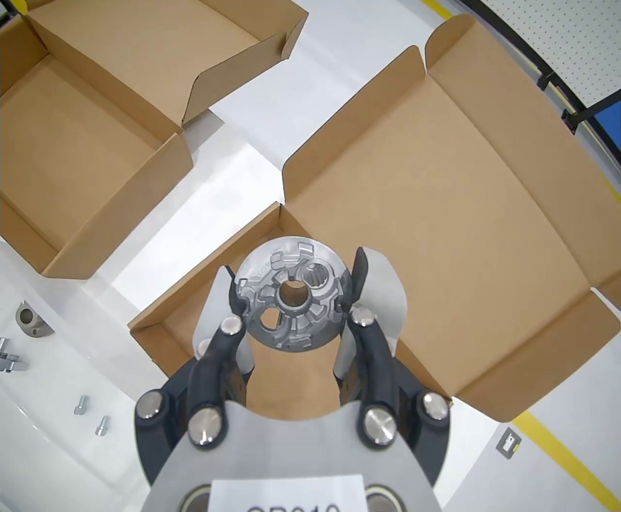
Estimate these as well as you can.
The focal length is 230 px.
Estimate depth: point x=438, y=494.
31.5 centimetres
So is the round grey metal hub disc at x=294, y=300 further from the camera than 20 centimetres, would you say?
no
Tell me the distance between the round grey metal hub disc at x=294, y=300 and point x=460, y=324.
22.7 centimetres
